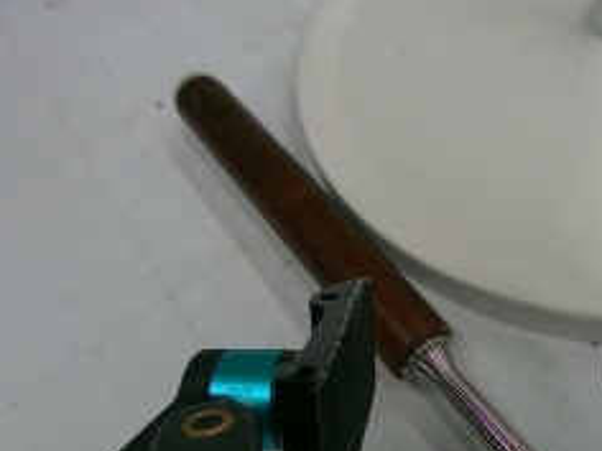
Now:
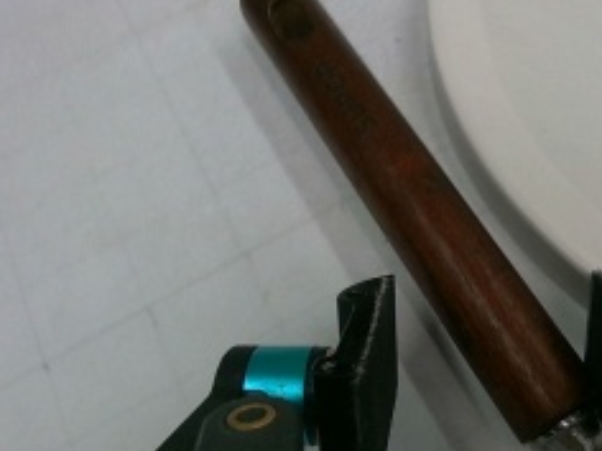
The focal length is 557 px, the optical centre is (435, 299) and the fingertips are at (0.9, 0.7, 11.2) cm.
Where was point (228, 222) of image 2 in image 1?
[159, 274]
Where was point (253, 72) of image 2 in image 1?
[190, 154]
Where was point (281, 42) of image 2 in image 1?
[206, 123]
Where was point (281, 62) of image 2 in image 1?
[206, 138]
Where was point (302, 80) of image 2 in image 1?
[221, 147]
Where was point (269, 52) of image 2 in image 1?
[197, 133]
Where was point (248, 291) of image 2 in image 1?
[177, 321]
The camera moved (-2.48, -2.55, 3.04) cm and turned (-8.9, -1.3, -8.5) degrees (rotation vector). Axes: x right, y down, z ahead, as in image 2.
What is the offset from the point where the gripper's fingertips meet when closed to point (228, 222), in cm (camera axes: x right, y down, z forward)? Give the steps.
Same point in image 1: (159, 274)
Lens distortion: small
Without the rotation = (159, 274) rotated by (8.9, 1.3, 8.5) degrees = (181, 146)
Shift in y = 146 − 222 = -76 px
Pixels from centre = 146 − 299 = -153 px
Depth = (focal length × move down − pixels from centre × move ahead) / shift = (557 × (-2.55) − (-153) × 3.04) / (-76) = (-1420.35 − (-465.12)) / (-76) = -955.23 / (-76) = 12.6 cm
Right of the camera = (x − centre x) × depth / focal length = (228 − 435) × 12.6 / 557 = -4.7 cm
Down from the camera = (y − centre y) × depth / focal length = (222 − 299) × 12.6 / 557 = -1.7 cm
From the fingertips = (right, down, depth) − fingertips = (-4.7, -1.7, 12.6) − (0.9, 0.7, 11.2) = (-5.6, -2.4, 1.4) cm
Between the fingers? no
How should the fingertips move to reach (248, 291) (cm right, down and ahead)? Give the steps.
Same point in image 1: (177, 321)
Lens distortion: small
Without the rotation = (177, 321) rotated by (8.9, 1.3, 8.5) degrees = (195, 197)
Shift in y = 197 − 291 = -94 px
Pixels from centre = 197 − 299 = -102 px
Depth = (focal length × move down − pixels from centre × move ahead) / shift = (557 × (-2.55) − (-102) × 3.04) / (-94) = (-1420.35 − (-310.08)) / (-94) = -1110.27 / (-94) = 11.8 cm
Right of the camera = (x − centre x) × depth / focal length = (248 − 435) × 11.8 / 557 = -4.0 cm
Down from the camera = (y − centre y) × depth / focal length = (291 − 299) × 11.8 / 557 = -0.2 cm
From the fingertips = (right, down, depth) − fingertips = (-4.0, -0.2, 11.8) − (0.9, 0.7, 11.2) = (-4.9, -0.9, 0.6) cm
Between the fingers? maybe
